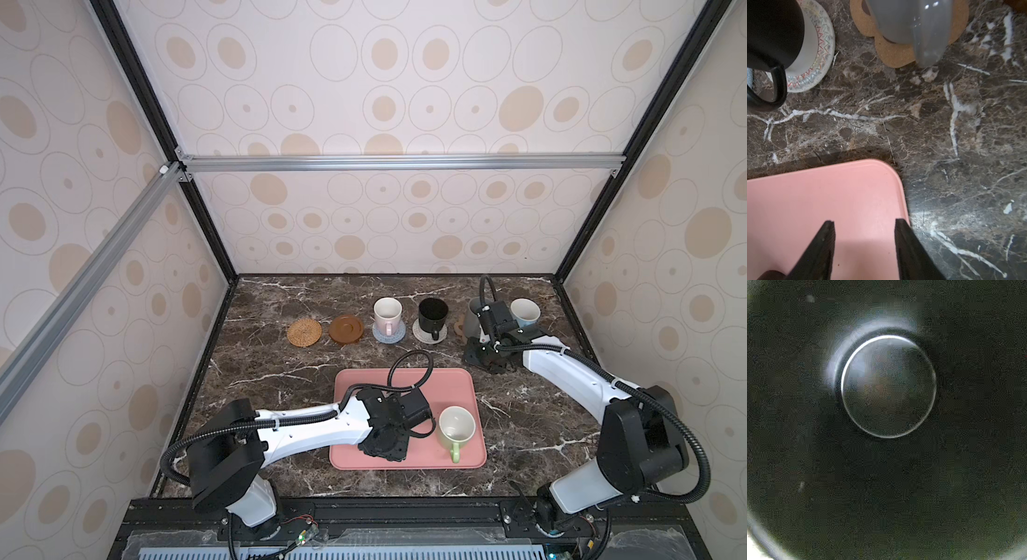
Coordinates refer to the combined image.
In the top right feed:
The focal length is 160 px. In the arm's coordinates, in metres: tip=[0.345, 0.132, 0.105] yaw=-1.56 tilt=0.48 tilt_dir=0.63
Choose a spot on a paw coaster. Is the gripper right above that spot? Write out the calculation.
Paw coaster: pixel (893, 53)
Spot straight below the gripper: (886, 179)
Error right in the image: about 0.006 m
Error up in the image: about 0.129 m
Image right, in the arm's axes = (cos(yaw), sin(yaw)) = (cos(-1.56), sin(-1.56)) = (0.011, -1.000)
Image up, in the arm's axes = (-sin(yaw), cos(yaw)) = (1.000, 0.011)
Move = error right * image right + error up * image up = 0.006 * (0.011, -1.000) + 0.129 * (1.000, 0.011) = (0.129, -0.005) m
Goal = tip + move = (0.345, 0.132) + (0.129, -0.005) = (0.474, 0.127) m
Length of the move = sqrt(0.129^2 + (-0.005)^2) = 0.129 m
Lined up (within 0.02 m)? 0.129 >= 0.02, so no
